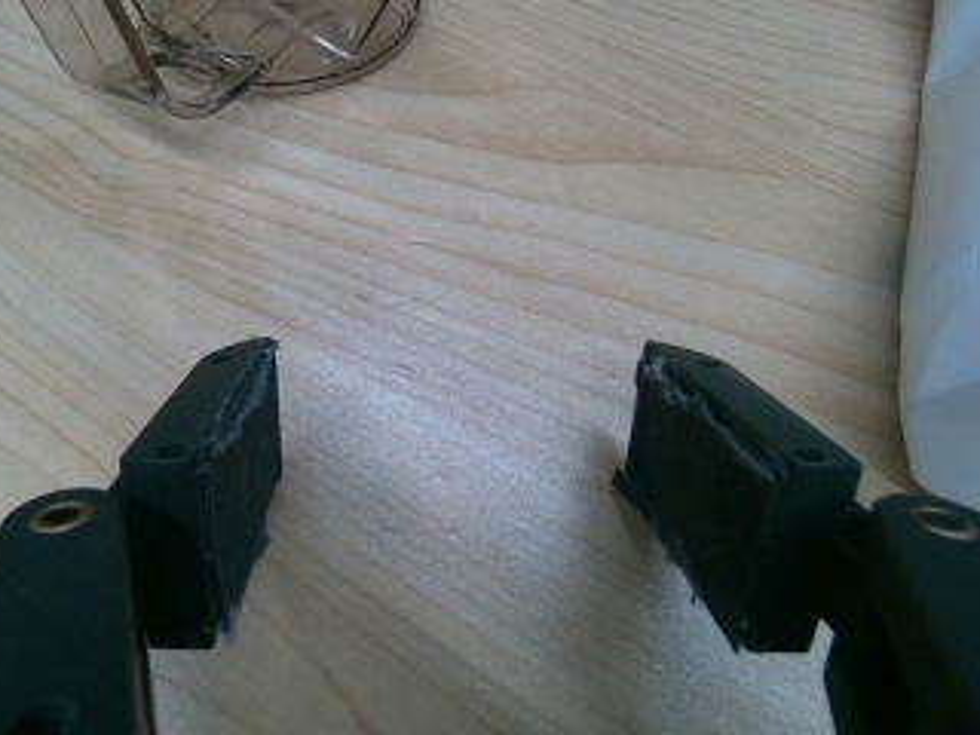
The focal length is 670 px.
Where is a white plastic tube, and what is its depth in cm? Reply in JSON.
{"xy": [978, 267], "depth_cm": 9.2}
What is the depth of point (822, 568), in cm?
6.7
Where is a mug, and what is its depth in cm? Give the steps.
Pixel: (176, 53)
Edge pixels: (56, 58), (390, 58)
Apparent span = 390 - 56 = 334 px
Physical span ≈ 7.1 cm
Depth = focal length × physical span / apparent span = 670 × 7.1 / 334 = 14.2 cm
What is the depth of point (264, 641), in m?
0.096
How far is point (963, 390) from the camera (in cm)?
8.5
